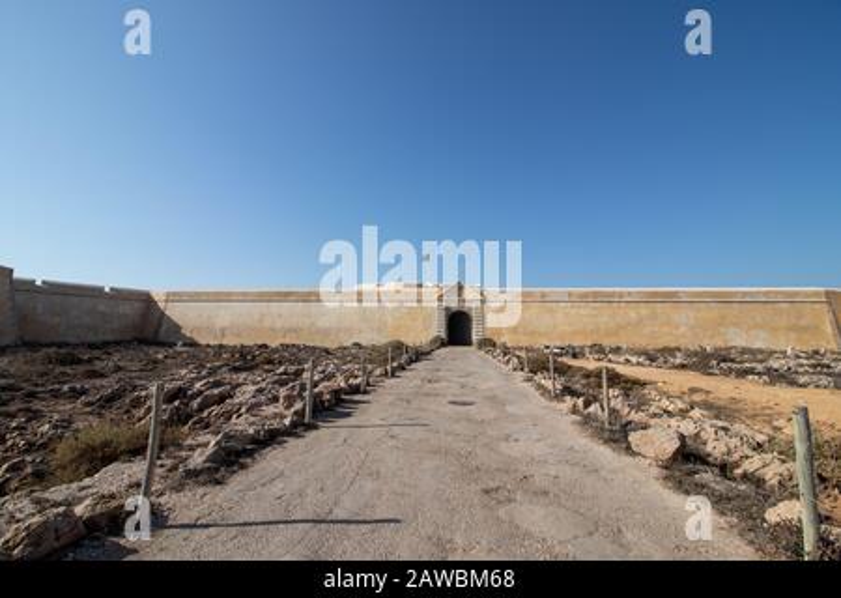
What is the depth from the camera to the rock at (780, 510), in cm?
388.1
